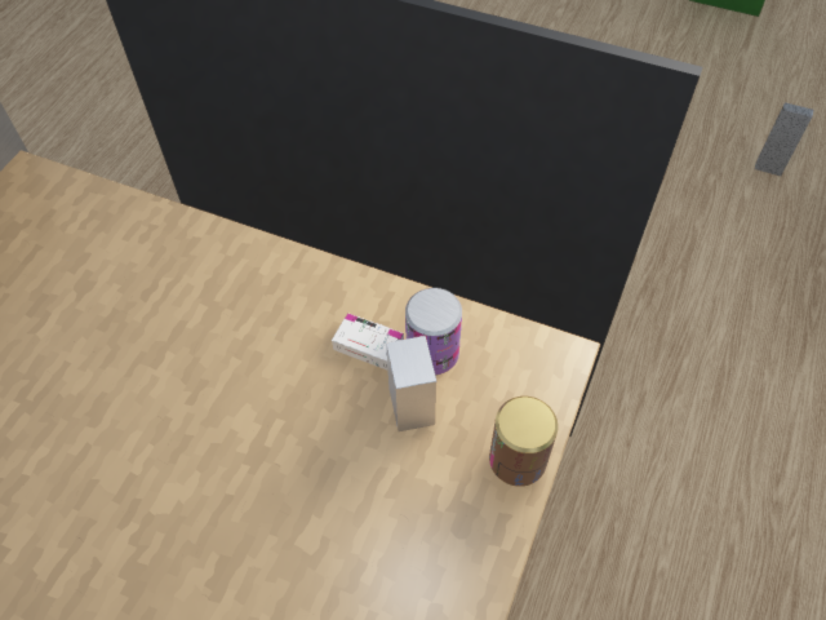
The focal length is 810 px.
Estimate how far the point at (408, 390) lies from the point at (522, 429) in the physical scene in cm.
14.3 cm
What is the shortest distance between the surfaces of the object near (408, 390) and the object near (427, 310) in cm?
1.0 cm
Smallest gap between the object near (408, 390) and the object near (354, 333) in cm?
2.7 cm
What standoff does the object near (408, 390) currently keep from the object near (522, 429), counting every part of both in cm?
8.0 cm
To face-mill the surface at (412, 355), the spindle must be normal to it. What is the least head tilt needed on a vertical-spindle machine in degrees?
0 deg
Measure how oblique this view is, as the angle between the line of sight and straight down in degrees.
34 deg
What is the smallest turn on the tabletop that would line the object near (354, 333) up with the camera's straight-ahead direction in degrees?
66 deg
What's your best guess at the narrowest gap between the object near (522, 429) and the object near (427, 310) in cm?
11.9 cm
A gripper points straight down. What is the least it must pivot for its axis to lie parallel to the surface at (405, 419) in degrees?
0 deg
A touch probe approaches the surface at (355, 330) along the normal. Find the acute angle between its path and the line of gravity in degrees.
0 deg
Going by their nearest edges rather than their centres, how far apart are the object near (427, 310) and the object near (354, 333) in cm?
0.7 cm
